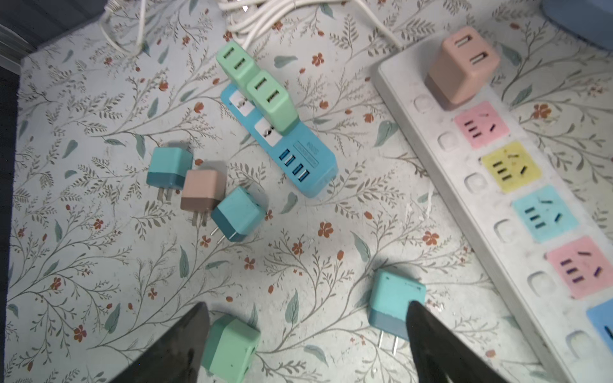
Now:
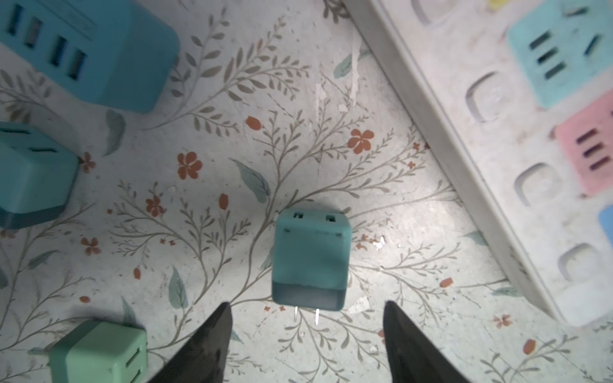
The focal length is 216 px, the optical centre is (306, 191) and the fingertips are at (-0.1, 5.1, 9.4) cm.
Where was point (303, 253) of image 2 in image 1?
[395, 295]
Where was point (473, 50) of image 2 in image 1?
[496, 207]
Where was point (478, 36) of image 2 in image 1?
[497, 202]
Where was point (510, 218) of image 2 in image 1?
[528, 301]
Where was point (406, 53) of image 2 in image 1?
[461, 201]
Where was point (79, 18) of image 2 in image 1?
[312, 159]
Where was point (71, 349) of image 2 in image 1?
[225, 327]
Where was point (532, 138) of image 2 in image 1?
[533, 256]
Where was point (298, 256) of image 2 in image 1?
[392, 296]
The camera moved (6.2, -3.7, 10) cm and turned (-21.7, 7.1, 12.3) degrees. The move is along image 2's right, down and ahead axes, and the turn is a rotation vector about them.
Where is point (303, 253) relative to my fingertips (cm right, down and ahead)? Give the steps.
In image 1: (395, 295)
Lens distortion: small
Corrected for the turn = (395, 295) rotated by (21.7, -7.1, -12.3) degrees = (368, 189)
Disparity in x = 368 − 303 = 65 px
Pixels from centre = 368 − 306 = 62 px
Depth = (focal length × move right − pixels from centre × move ahead) ÷ disparity = (216 × 6.2 − 62 × 10) ÷ 65 = (1339.2 − 620) ÷ 65 = 719.2 ÷ 65 = 11.1 cm
Right of the camera ≈ -0.2 cm
Down from the camera ≈ 3.0 cm
Offset = (right, down, depth) − fingertips = (-0.2, 3.0, 11.1) − (-0.1, 5.1, 9.4) = (-0.1, -2.1, 1.7) cm
Would the fingertips close on that exact spot? no
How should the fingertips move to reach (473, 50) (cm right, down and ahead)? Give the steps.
In image 1: (496, 207)
Lens distortion: small, but non-square pixels can throw off triangulation
Estimated depth ≈ 8.5 cm
Right of the camera ≈ 6.6 cm
Down from the camera ≈ -5.2 cm
Offset = (right, down, depth) − fingertips = (6.6, -5.2, 8.5) − (-0.1, 5.1, 9.4) = (6.7, -10.3, -0.9) cm
Would the fingertips close on that exact spot? no
